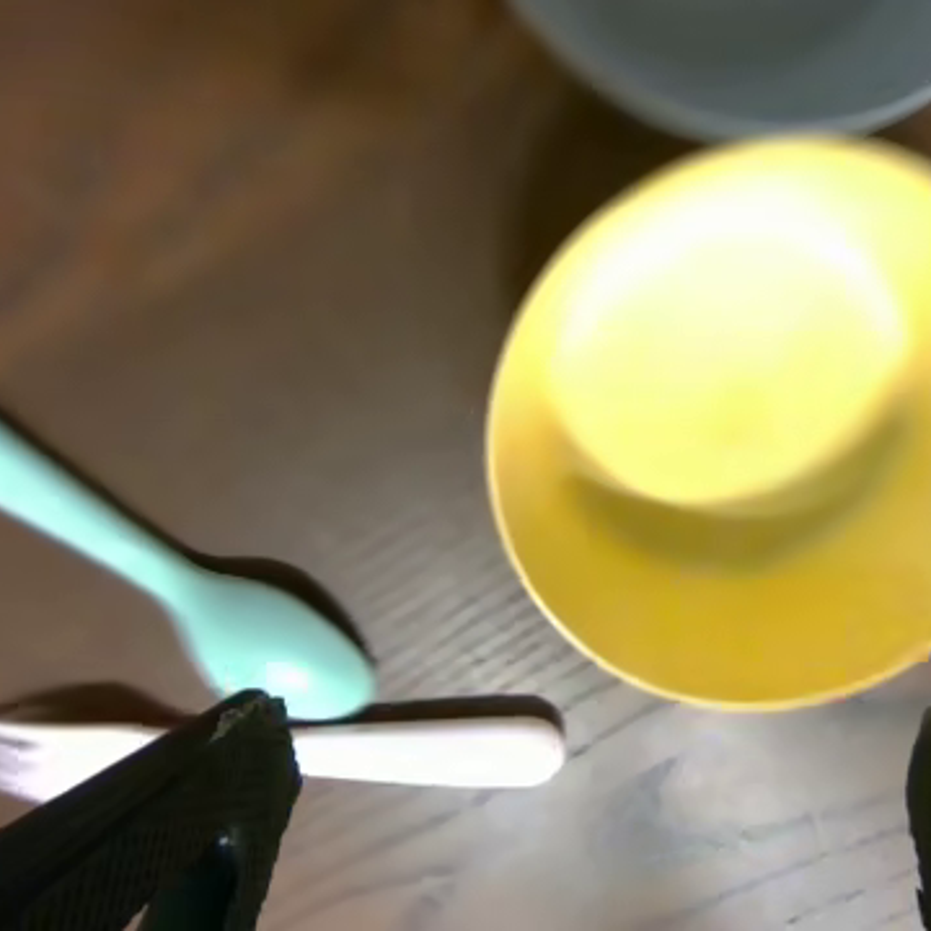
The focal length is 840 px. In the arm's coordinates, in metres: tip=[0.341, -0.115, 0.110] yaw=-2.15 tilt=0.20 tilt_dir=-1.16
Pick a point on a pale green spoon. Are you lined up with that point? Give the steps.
Pale green spoon: at (254, 634)
Going straight down, the gripper lands at: (545, 525)
Offset right in the picture ~ -0.070 m
Offset up in the picture ~ -0.037 m
Picture right, in the arm's axes = (cos(yaw), sin(yaw)) = (cos(-2.15), sin(-2.15)) = (-0.547, -0.837)
Picture up, in the arm's axes = (-sin(yaw), cos(yaw)) = (0.837, -0.547)
Move = offset right * picture right + offset up * picture up = -0.070 * (-0.547, -0.837) + (-0.037) * (0.837, -0.547) = (0.007, 0.079) m
New position = tip + move = (0.341, -0.115) + (0.007, 0.079) = (0.348, -0.036) m
Length of the move = sqrt(0.007**2 + 0.079**2) = 0.079 m
Lined up (within 0.02 m)? 0.079 >= 0.02, so no
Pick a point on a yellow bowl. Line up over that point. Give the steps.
Yellow bowl: at (761, 572)
Going straight down, the gripper lands at: (545, 525)
Offset right in the picture ~ 0.055 m
Offset up in the picture ~ -0.022 m
Picture right, in the arm's axes = (cos(yaw), sin(yaw)) = (cos(-2.15), sin(-2.15)) = (-0.547, -0.837)
Picture up, in the arm's axes = (-sin(yaw), cos(yaw)) = (0.837, -0.547)
Move = offset right * picture right + offset up * picture up = 0.055 * (-0.547, -0.837) + (-0.022) * (0.837, -0.547) = (-0.048, -0.034) m
New position = tip + move = (0.341, -0.115) + (-0.048, -0.034) = (0.293, -0.149) m
Length of the move = sqrt((-0.048)**2 + (-0.034)**2) = 0.059 m
Lined up before the move (within 0.02 m)? 0.059 >= 0.02, so no
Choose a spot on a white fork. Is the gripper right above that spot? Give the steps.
White fork: at (32, 761)
Going straight down, the gripper lands at: (545, 525)
Offset right in the picture ~ -0.136 m
Offset up in the picture ~ -0.077 m
Picture right, in the arm's axes = (cos(yaw), sin(yaw)) = (cos(-2.15), sin(-2.15)) = (-0.547, -0.837)
Picture up, in the arm's axes = (-sin(yaw), cos(yaw)) = (0.837, -0.547)
Move = offset right * picture right + offset up * picture up = -0.136 * (-0.547, -0.837) + (-0.077) * (0.837, -0.547) = (0.010, 0.156) m
New position = tip + move = (0.341, -0.115) + (0.010, 0.156) = (0.351, 0.041) m
Length of the move = sqrt(0.010**2 + 0.156**2) = 0.156 m
Lined up (within 0.02 m)? 0.156 >= 0.02, so no
